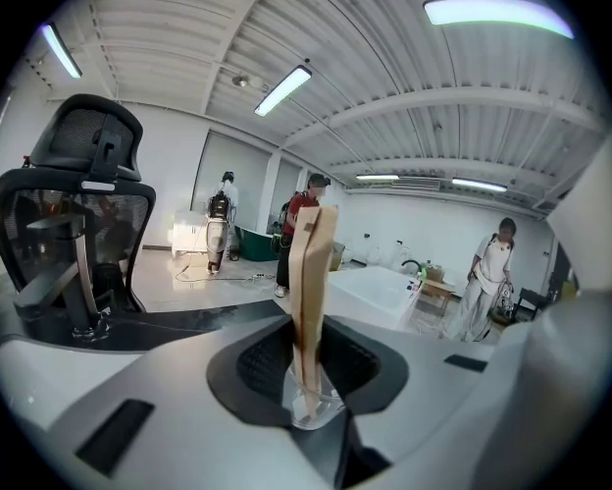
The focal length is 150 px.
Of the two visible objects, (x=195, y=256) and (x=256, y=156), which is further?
(x=256, y=156)

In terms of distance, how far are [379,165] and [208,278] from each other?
13.697ft

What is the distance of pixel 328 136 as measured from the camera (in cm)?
270.1

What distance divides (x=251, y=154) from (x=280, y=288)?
10.141ft

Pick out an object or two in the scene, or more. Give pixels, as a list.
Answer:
- toothbrush (311, 279)
- cup (315, 410)

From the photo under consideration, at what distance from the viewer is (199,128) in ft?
6.84

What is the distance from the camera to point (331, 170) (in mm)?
4206

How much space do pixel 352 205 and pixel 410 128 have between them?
11.073ft

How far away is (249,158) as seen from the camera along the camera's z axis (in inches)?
120.58

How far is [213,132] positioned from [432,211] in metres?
5.63

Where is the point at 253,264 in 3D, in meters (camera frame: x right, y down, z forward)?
(-1.019, 0.383, 2.776)

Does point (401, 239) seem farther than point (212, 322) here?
Yes

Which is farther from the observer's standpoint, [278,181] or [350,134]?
[278,181]

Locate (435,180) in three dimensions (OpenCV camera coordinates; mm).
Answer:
(3154, -1571, 2735)

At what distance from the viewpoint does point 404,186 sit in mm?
3519

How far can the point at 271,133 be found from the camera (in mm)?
2930

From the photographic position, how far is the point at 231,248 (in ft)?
9.22

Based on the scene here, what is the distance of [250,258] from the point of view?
9.661 feet
